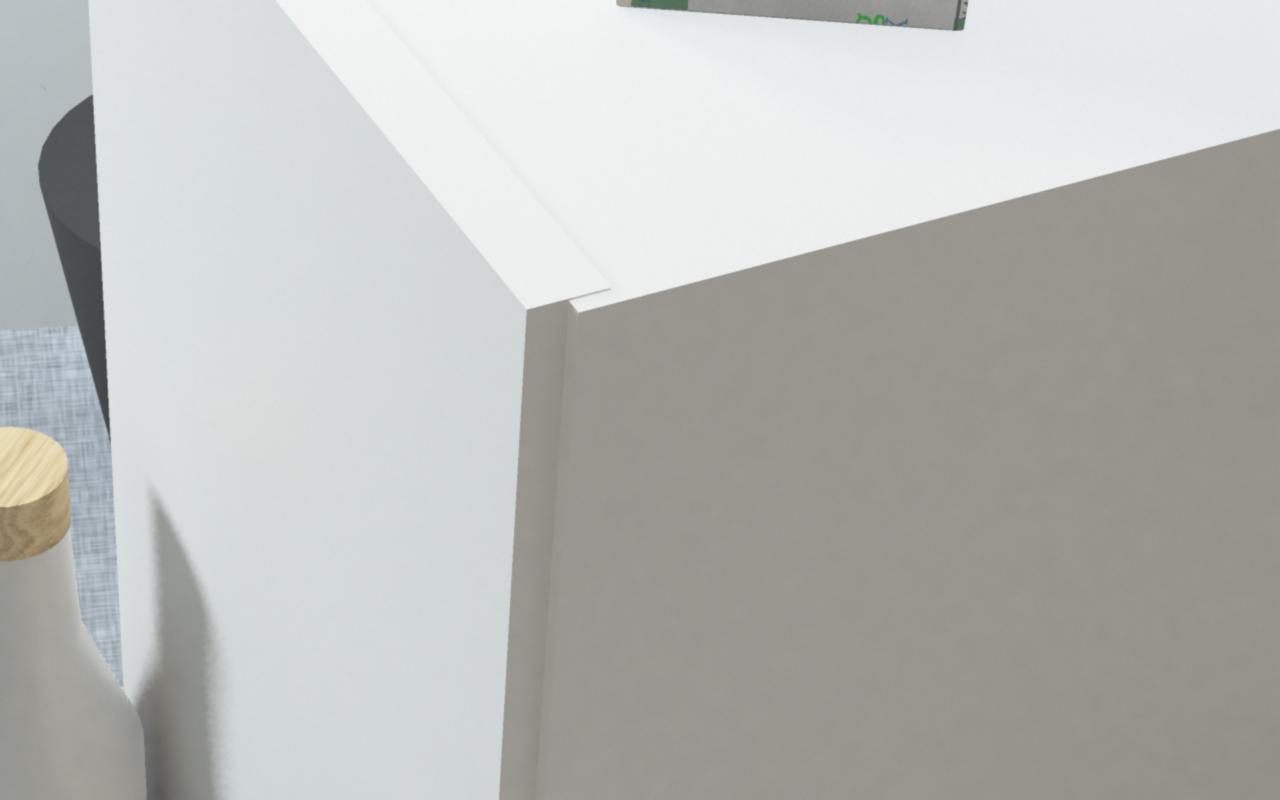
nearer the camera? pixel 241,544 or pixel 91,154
Pixel 241,544.
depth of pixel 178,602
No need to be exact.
73 centimetres.
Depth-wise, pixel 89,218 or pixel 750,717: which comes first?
Pixel 750,717.
